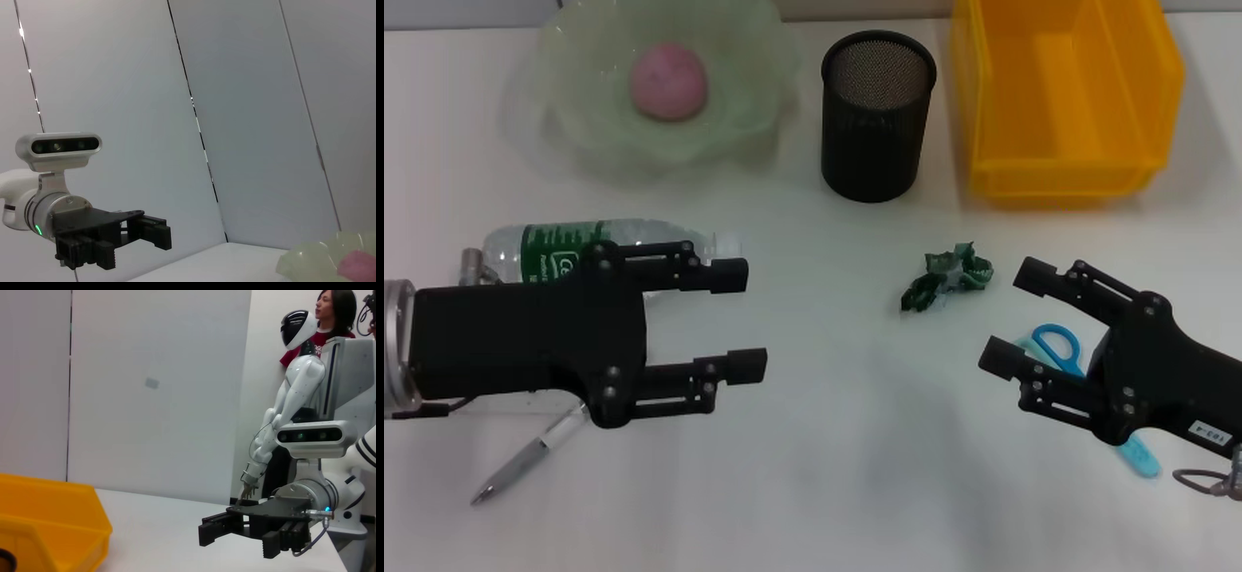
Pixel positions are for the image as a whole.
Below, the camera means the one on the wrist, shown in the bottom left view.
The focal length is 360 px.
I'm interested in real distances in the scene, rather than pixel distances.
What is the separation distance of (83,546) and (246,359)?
2.150 meters

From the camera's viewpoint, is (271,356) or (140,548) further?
(271,356)

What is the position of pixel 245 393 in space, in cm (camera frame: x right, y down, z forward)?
(43.1, -27.3, 250.3)

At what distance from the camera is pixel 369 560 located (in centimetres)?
212.0

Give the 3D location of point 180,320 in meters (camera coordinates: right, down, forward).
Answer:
(-0.009, -0.249, 0.795)

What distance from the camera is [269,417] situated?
7.165ft

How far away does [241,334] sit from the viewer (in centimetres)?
78.1

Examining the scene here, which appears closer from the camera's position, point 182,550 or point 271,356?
point 182,550

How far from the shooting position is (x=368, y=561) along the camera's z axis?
2.120 metres

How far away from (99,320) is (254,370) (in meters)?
1.802

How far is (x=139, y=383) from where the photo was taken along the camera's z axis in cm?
82.8

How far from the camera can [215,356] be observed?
79.5 centimetres

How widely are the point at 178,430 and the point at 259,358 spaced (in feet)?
5.889

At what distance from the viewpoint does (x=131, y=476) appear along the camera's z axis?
862 mm

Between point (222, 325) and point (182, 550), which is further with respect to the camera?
point (222, 325)

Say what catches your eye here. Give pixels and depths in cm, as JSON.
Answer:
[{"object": "yellow trash can", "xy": [47, 525], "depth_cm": 52.5}]

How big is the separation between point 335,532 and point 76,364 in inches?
66.55

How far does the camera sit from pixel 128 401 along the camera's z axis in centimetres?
83.8
